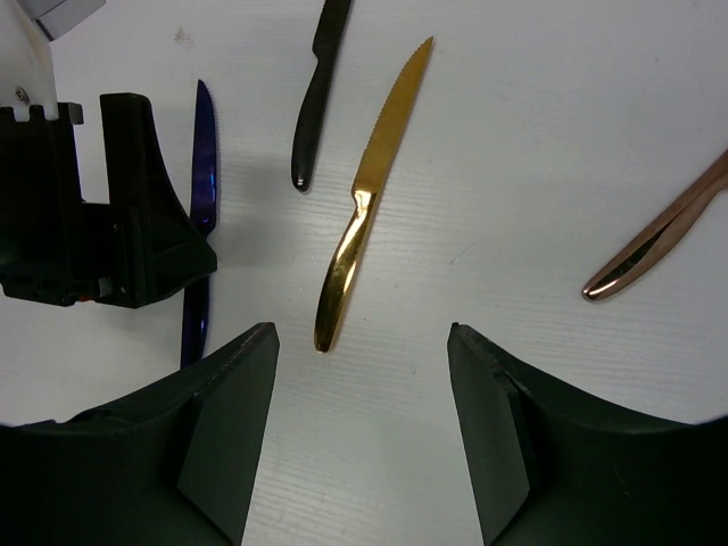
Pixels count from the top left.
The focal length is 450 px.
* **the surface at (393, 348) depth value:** 10.5in
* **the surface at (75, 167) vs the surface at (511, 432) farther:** The surface at (75, 167)
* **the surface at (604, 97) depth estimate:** 10.4in
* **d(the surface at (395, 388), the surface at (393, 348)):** 0.9in
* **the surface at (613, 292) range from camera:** 9.6in
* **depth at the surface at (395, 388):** 10.4in
